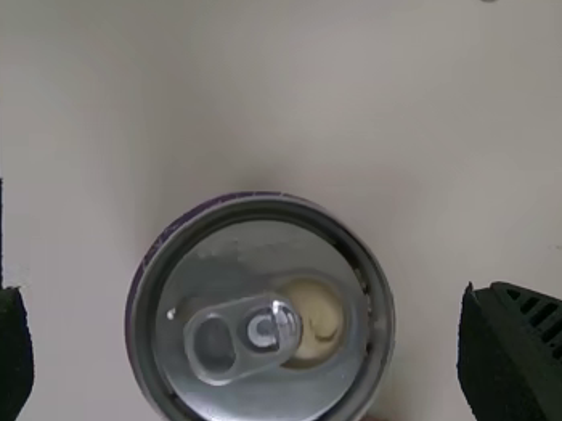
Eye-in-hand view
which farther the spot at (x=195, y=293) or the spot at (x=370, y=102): the spot at (x=370, y=102)
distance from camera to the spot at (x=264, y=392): 12.9 cm
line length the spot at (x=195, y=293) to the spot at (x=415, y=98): 19.8 cm
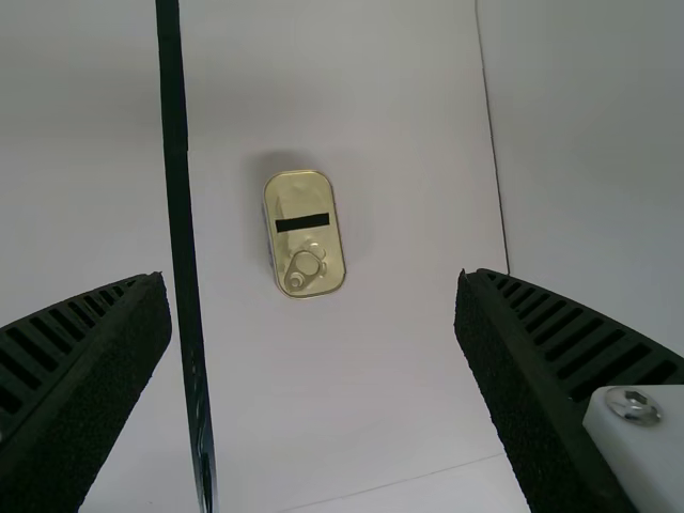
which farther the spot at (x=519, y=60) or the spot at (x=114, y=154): the spot at (x=519, y=60)
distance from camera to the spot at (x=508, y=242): 43.1 cm
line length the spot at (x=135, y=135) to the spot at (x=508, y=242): 36.3 cm
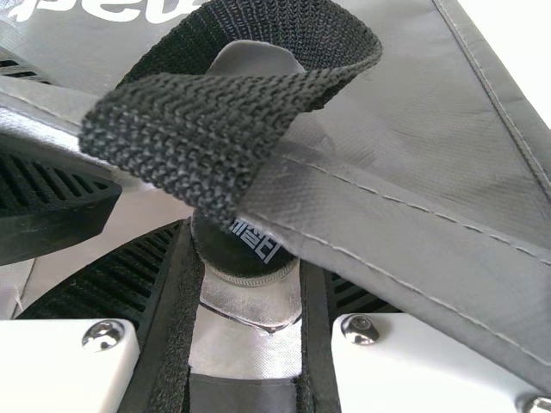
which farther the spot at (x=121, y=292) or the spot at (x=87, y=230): the spot at (x=87, y=230)
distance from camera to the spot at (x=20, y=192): 8.4 cm
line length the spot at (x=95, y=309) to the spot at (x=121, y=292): 0.7 cm
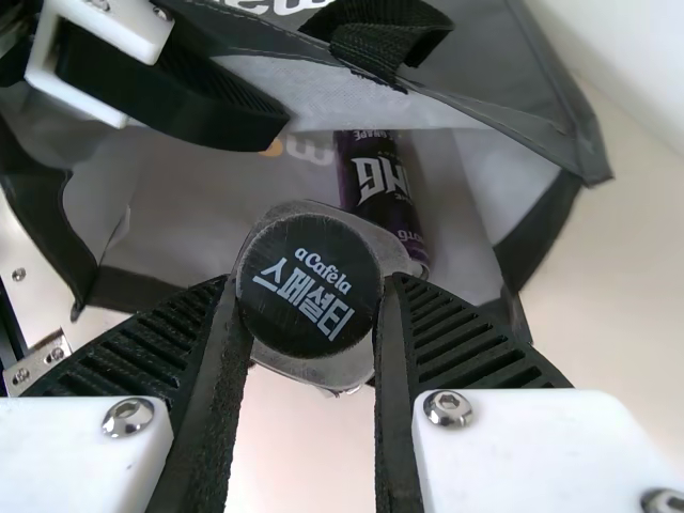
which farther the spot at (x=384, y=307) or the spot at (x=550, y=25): the spot at (x=550, y=25)
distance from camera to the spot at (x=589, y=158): 14.3 cm
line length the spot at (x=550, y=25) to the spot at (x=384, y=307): 41.5 cm
